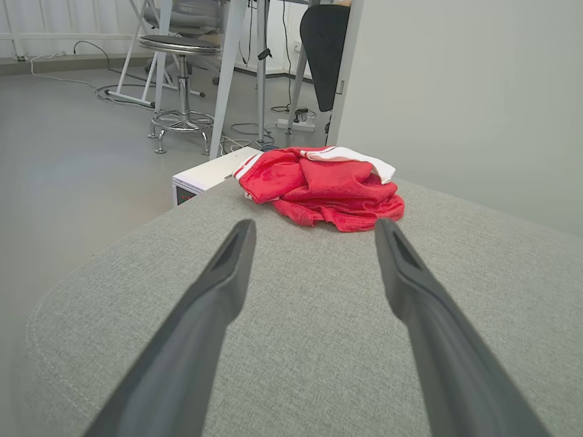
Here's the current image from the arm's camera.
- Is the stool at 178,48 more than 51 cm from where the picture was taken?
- Yes.
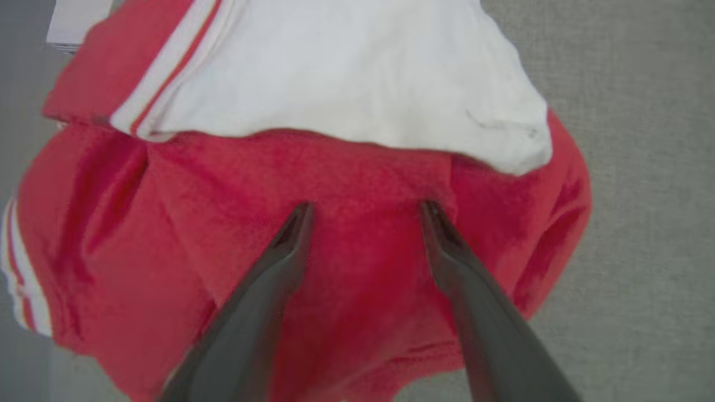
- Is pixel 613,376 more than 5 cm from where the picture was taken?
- Yes.
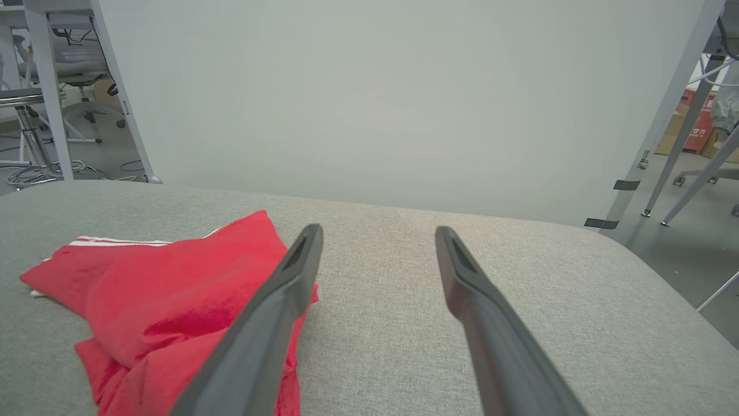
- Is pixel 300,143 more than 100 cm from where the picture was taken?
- No.
